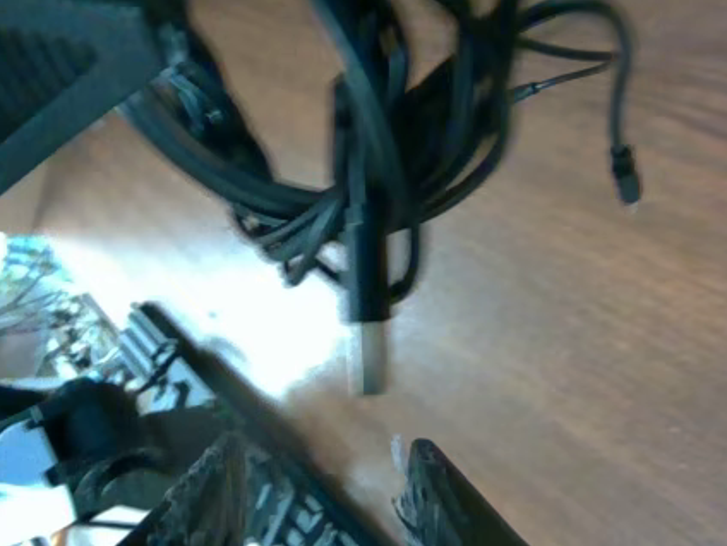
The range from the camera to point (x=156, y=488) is 38.4 centimetres.
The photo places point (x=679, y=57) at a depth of 30.4 centimetres.
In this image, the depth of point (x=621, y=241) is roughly 31.7 centimetres.
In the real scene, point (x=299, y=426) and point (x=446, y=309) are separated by 17.0 centimetres, point to point.
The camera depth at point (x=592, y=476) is 32.1 centimetres.
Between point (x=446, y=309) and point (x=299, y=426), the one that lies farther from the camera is point (x=299, y=426).
